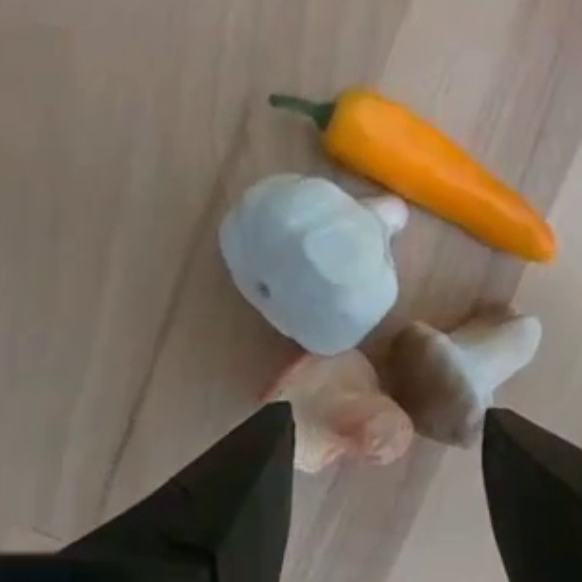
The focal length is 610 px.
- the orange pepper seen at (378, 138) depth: 0.124 meters.
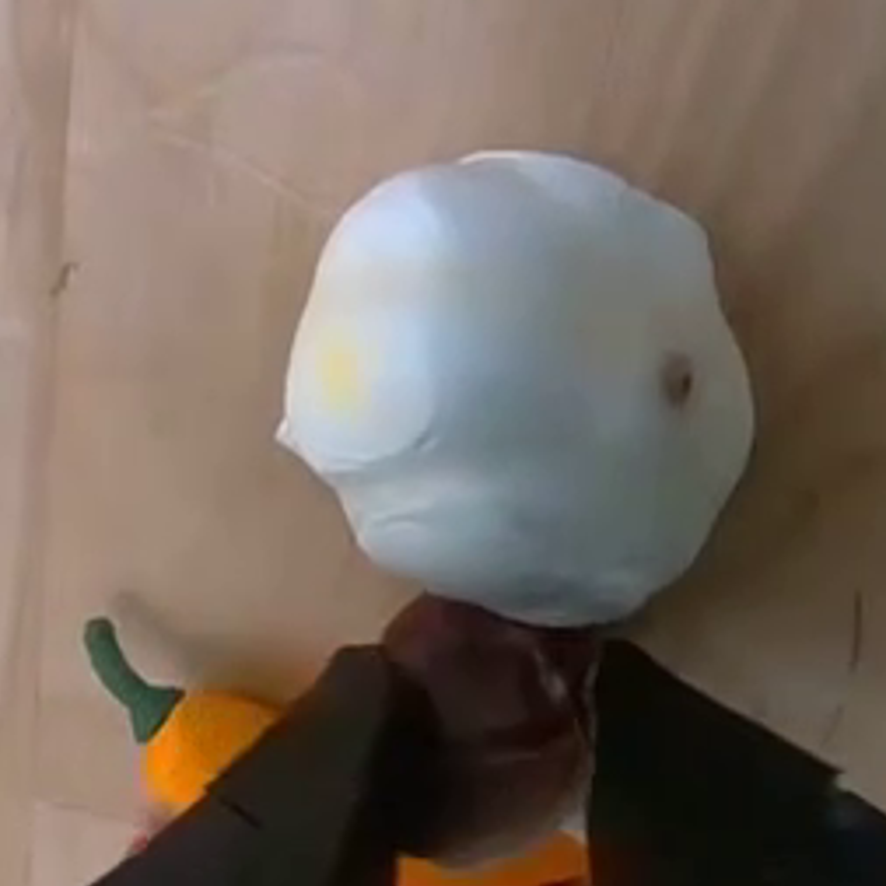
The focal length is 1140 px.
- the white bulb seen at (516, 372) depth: 0.074 meters.
